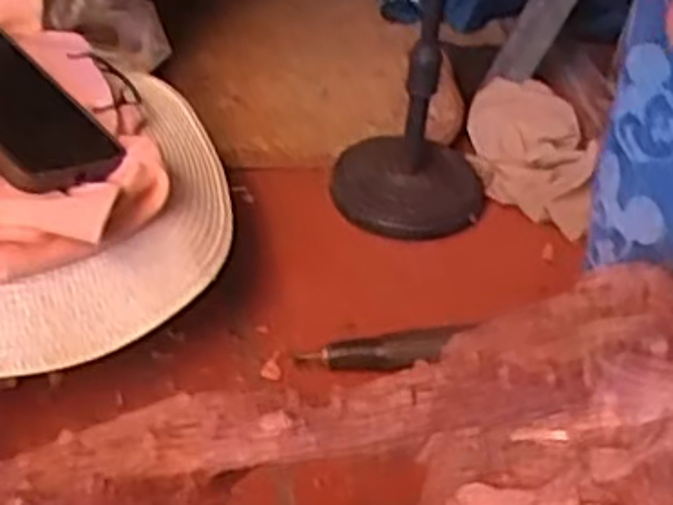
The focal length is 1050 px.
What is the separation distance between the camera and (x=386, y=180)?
0.74 m

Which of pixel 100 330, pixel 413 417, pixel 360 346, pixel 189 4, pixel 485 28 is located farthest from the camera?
pixel 189 4

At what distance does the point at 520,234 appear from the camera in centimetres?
75.2

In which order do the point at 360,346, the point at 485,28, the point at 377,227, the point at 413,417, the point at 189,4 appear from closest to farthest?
the point at 413,417 < the point at 360,346 < the point at 377,227 < the point at 485,28 < the point at 189,4

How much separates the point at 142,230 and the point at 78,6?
0.751 feet

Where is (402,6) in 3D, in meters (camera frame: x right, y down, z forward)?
(0.064, -0.238, 1.006)

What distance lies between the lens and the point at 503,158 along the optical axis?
2.585 feet

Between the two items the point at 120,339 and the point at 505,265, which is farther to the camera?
the point at 505,265

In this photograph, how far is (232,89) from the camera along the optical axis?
84.8 centimetres

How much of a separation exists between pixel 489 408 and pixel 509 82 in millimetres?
580

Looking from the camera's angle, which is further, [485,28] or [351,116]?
[485,28]

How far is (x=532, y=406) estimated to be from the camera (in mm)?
277

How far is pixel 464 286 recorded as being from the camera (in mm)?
707

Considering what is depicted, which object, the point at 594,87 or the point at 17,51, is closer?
the point at 17,51

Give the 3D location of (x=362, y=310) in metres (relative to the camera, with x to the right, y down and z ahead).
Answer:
(0.017, 0.037, 0.673)

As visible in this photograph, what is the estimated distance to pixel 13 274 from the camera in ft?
1.70

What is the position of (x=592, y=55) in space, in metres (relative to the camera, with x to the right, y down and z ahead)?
(0.207, -0.160, 0.853)

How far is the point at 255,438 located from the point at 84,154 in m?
0.36

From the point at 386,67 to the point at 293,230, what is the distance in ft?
0.77

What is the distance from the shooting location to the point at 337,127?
82.4 centimetres

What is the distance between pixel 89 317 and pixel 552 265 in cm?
34.1

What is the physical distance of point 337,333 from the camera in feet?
2.15

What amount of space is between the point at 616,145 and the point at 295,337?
9.80 inches
